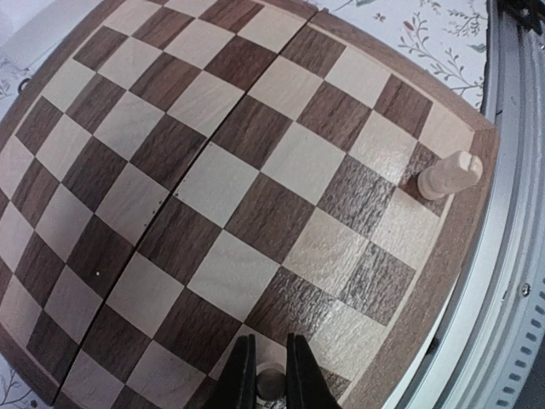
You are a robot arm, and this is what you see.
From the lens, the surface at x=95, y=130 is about 0.13 m away.
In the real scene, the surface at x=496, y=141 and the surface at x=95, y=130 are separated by 0.24 m, point to point.
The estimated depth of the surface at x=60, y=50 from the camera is 0.14 m.
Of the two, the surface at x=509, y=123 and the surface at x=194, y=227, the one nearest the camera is the surface at x=194, y=227.
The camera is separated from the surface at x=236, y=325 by 0.12 m.
